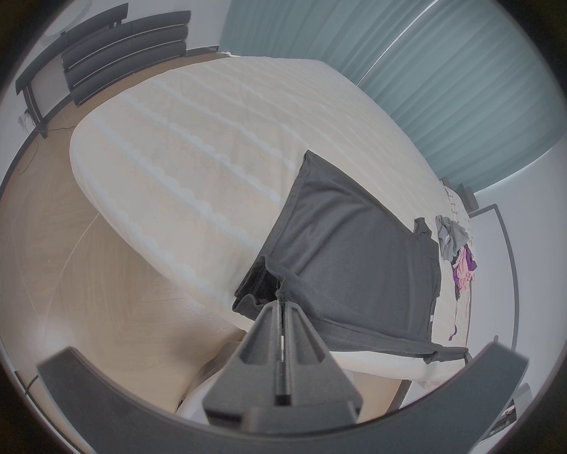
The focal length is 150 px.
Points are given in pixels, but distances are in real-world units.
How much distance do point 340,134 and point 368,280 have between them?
37.9 centimetres

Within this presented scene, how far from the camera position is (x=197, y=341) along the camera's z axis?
1.451ft

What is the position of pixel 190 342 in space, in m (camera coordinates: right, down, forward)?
(-0.341, 0.423, 0.430)

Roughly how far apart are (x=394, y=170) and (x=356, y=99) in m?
0.516

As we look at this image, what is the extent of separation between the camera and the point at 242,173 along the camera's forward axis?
220 millimetres

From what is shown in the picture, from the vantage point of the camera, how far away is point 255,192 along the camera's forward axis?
22.0cm

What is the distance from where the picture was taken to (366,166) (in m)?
0.373

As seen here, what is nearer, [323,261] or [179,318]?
[323,261]

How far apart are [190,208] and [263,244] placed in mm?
106

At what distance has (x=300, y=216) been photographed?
230mm

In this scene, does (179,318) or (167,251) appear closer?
(167,251)

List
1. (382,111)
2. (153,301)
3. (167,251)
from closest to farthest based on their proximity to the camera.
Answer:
(167,251), (153,301), (382,111)

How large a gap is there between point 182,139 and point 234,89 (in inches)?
8.42

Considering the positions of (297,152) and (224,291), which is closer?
(224,291)

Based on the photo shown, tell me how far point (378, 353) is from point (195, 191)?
0.417 meters

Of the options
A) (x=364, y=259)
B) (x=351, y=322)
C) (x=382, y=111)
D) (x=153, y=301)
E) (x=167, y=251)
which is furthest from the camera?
(x=382, y=111)

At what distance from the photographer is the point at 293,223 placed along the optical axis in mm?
223

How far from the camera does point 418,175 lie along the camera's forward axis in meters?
0.611

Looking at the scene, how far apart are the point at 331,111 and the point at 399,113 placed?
1.244 metres

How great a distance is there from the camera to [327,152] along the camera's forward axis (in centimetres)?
32.0

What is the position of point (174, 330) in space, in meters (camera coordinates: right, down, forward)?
(-0.394, 0.374, 0.422)

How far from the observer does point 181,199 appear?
6.92 inches

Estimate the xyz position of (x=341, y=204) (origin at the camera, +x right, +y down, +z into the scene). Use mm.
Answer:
(108, -41, 273)
